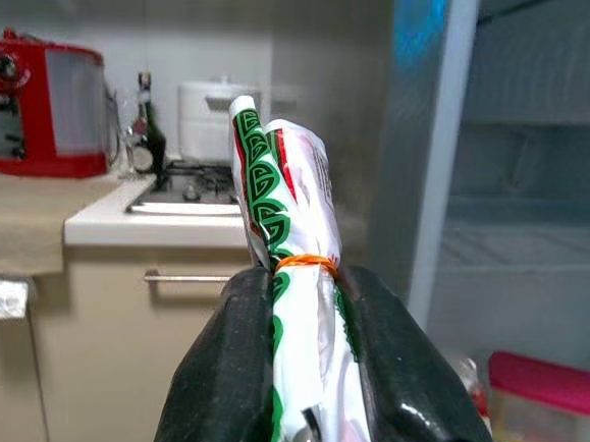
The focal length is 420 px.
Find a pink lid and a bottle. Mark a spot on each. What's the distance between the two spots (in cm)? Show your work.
Pink lid: at (556, 394), depth ~ 36.4 cm
Bottle: at (152, 142), depth ~ 96.6 cm
Difference across the image ~ 64.2 cm
Depth difference = 96.6 - 36.4 = 60.2 cm
Straight-line distance = sqrt(difference across the image**2 + depth difference**2) = sqrt(64.2**2 + 60.2**2) = 88.0 cm
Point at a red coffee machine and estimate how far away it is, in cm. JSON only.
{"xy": [43, 81], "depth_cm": 82.7}
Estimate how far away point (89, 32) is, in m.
0.970
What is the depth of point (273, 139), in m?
0.112
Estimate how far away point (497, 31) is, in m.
0.394
